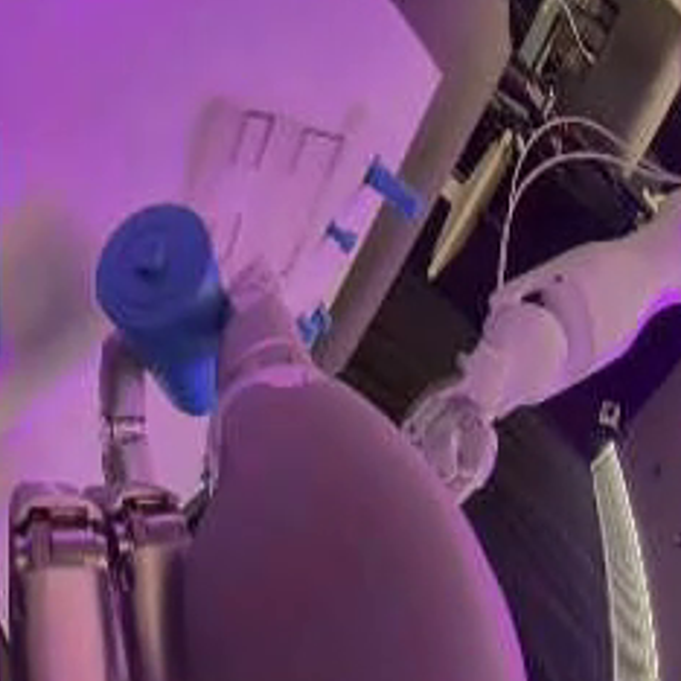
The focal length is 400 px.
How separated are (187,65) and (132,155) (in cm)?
2.9

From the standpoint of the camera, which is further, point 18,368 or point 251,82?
point 251,82

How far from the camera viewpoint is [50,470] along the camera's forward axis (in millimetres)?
132

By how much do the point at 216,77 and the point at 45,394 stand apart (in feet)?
0.359

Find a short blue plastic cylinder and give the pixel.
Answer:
[167,295]

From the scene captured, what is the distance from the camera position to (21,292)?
0.088 m

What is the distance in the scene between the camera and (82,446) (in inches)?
5.80

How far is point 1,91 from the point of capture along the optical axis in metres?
0.060

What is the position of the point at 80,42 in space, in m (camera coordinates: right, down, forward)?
(-0.056, -0.063, 0.073)

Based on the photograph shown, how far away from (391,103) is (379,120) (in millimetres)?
16

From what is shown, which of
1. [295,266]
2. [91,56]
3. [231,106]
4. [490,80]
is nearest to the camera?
[91,56]

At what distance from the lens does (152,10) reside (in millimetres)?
87

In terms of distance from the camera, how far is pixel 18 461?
0.367ft

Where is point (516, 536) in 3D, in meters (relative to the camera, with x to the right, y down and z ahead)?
(0.915, 0.712, 1.811)

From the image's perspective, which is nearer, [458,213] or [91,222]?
[91,222]

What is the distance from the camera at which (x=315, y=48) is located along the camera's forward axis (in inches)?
6.30

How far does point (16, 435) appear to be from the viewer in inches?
4.16

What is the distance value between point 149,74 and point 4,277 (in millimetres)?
63
